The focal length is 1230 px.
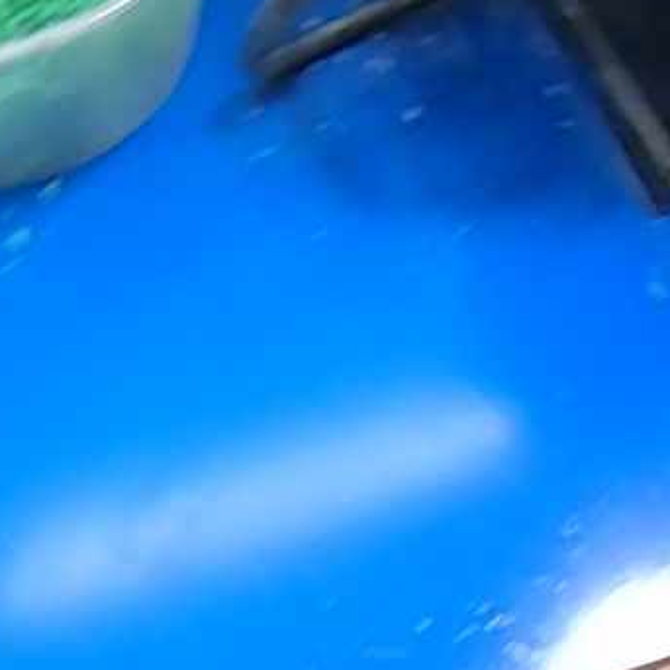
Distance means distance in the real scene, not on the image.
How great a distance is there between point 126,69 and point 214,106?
3.2 cm

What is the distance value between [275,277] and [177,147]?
0.049 meters

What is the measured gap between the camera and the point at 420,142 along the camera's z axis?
0.360 meters

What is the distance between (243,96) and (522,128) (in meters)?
0.082

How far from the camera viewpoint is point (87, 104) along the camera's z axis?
1.111ft

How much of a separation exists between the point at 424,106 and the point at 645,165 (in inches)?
2.60

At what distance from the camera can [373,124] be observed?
1.194ft

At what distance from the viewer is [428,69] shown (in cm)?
37.1

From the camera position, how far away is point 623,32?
35.3 centimetres

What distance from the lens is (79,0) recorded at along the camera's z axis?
33.8cm

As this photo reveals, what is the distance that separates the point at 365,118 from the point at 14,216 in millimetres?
107

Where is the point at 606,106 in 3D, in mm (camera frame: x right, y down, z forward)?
(77, -65, 353)

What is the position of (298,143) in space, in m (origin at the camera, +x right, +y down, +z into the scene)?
(-0.011, -0.056, 0.359)

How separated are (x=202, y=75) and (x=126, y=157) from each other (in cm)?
3.6

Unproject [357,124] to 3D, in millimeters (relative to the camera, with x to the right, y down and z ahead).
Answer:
(7, -63, 363)

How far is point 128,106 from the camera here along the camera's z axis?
1.155ft

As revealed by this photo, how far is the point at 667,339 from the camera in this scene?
1.063ft

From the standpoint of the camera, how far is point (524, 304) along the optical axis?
33.3cm
